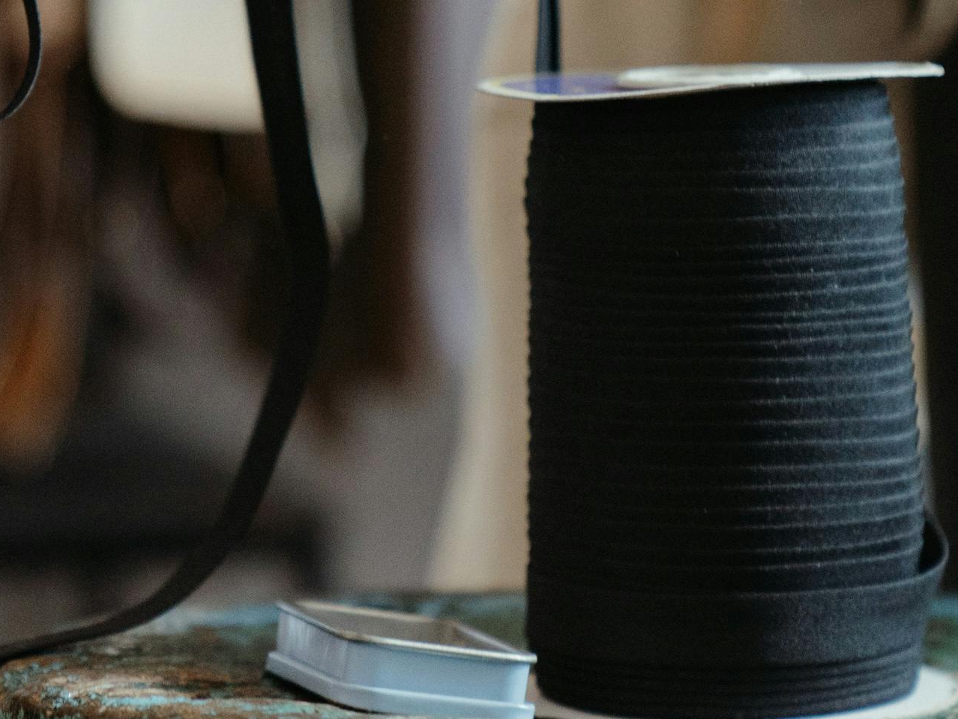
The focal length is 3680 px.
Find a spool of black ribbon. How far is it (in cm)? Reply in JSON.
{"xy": [720, 398], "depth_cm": 83.0}
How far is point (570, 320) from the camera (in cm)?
85.5
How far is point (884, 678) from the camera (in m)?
0.849
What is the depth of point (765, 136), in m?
0.838
